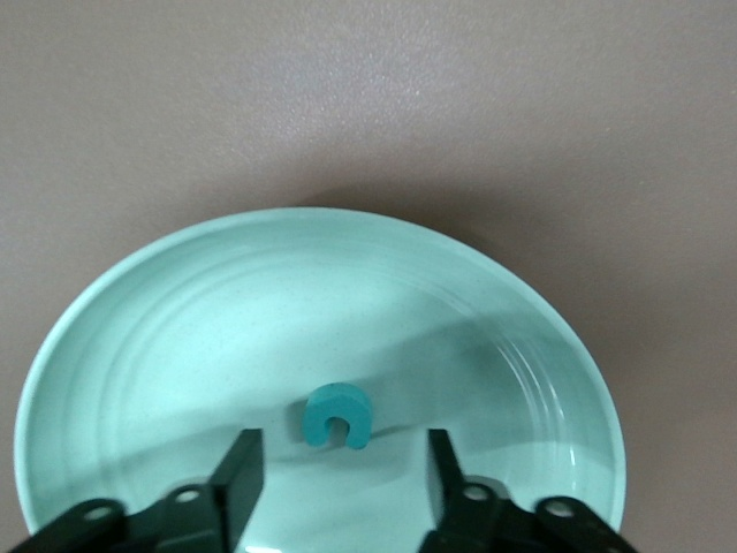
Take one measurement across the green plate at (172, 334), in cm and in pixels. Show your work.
True size: about 16.8 cm
Edge pixels: (27, 380), (602, 380)
Size in pixels = 602 - 27 = 575 px
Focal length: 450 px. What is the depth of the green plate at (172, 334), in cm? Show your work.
Depth = focal length * true size / size in pixels = 450 * 16.8 / 575 = 13.1 cm
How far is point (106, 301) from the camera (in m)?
0.129
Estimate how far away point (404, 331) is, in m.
0.146
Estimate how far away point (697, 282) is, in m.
0.148
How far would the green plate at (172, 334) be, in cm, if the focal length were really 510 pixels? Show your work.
Depth = focal length * true size / size in pixels = 510 * 16.8 / 575 = 14.9 cm
